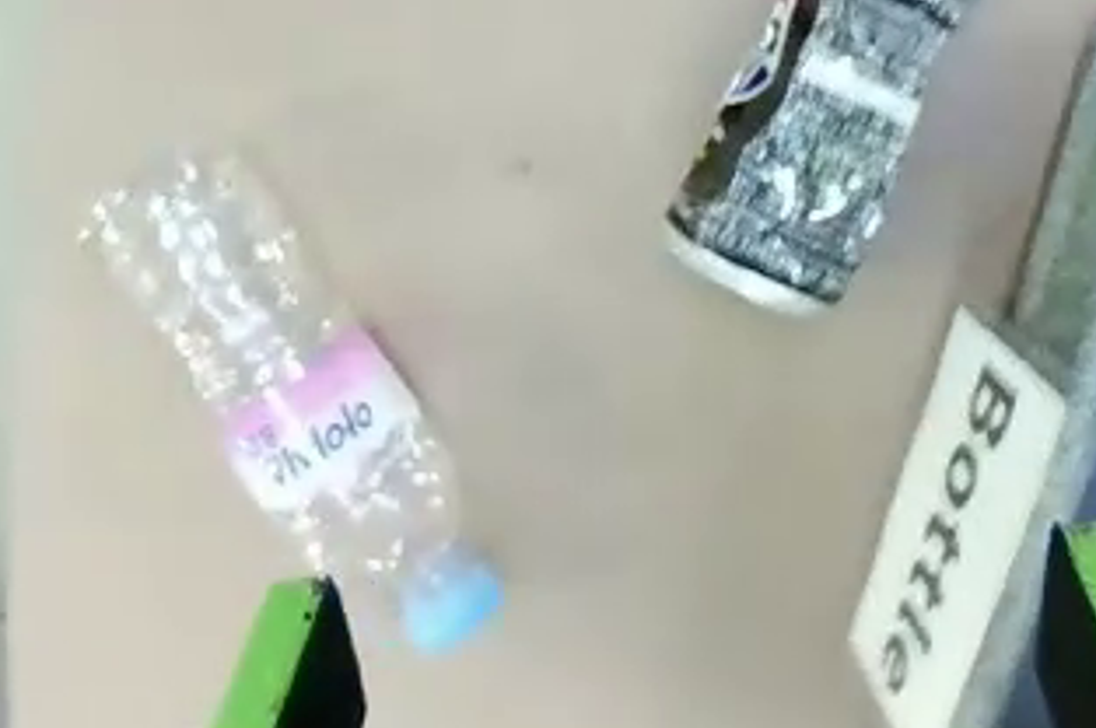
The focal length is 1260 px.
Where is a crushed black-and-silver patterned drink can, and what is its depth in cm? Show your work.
Location: (779, 208)
Opposite edges: (758, 51), (911, 121)
Size in the image = sqrt((911 - 758)^2 + (121 - 51)^2) = 168 px
Physical size ≈ 4.3 cm
Depth = focal length * physical size / size in the image = 1260 * 4.3 / 168 = 32.2 cm
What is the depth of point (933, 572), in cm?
32.1
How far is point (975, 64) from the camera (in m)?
0.329
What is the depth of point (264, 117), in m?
0.382
